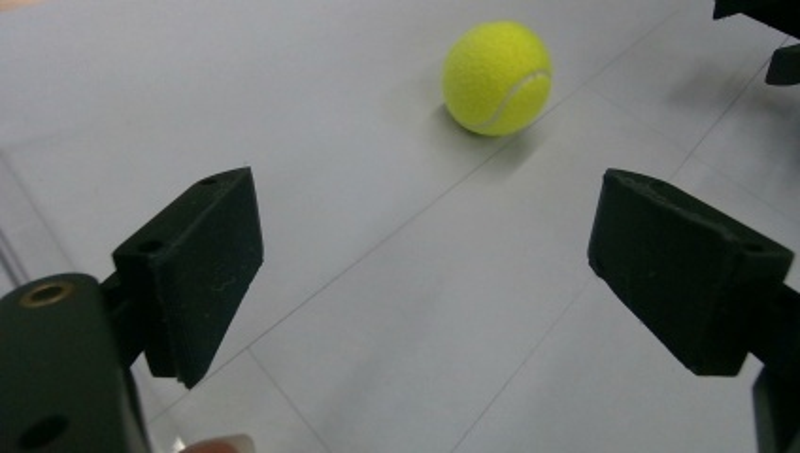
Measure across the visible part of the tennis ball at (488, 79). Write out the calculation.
True size ≈ 6.3 cm
Edges: (442, 79), (551, 79)
Size in pixels = 551 - 442 = 109 px
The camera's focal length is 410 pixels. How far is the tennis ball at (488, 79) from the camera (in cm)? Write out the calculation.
Distance = focal length · true size / size in pixels = 410 · 6.3 / 109 = 23.7 cm
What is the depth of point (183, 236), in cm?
7.0
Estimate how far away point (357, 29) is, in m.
0.314
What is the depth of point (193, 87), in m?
0.259
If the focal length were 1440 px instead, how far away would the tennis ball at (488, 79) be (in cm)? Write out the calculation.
Distance = focal length · true size / size in pixels = 1440 · 6.3 / 109 = 83.2 cm
